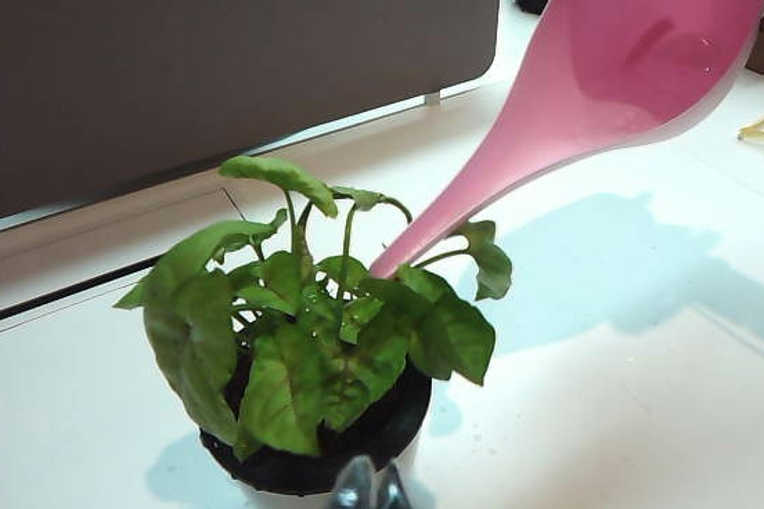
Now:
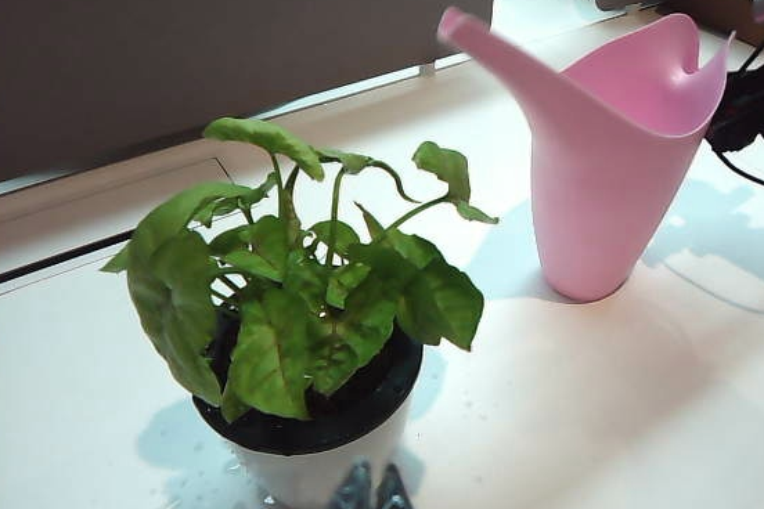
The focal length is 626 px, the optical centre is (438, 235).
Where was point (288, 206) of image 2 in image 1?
[300, 242]
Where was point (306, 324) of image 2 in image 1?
[318, 359]
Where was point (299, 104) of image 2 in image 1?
[304, 135]
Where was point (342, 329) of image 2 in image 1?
[354, 365]
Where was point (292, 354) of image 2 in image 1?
[304, 389]
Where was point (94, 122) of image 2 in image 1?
[103, 156]
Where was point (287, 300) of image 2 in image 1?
[299, 335]
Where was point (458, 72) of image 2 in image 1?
[464, 101]
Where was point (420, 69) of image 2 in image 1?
[424, 99]
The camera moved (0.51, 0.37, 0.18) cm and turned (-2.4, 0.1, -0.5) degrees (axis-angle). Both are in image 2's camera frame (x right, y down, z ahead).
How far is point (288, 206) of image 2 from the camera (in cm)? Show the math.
In image 1: (300, 242)
Lens distortion: small
Corrected for the turn = (300, 242) rotated by (2.4, -0.1, 0.5) degrees = (299, 215)
Disparity in x = 299 - 288 = 11 px
Pixels from centre = 299 - 438 = -139 px
Depth = (focal length × move right - pixels from centre × move ahead) / disparity = (626 × 0.51 - (-139) × 0.18) / 11 = (319.26 - (-25.02)) / 11 = 344.28 / 11 = 31.3 cm
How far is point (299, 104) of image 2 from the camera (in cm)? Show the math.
In image 1: (304, 135)
Lens distortion: small
Corrected for the turn = (304, 135) rotated by (2.4, -0.1, 0.5) degrees = (303, 107)
Disparity in x = 303 - 299 = 4 px, too small to triangulate
Depth ≈ 82.5 cm
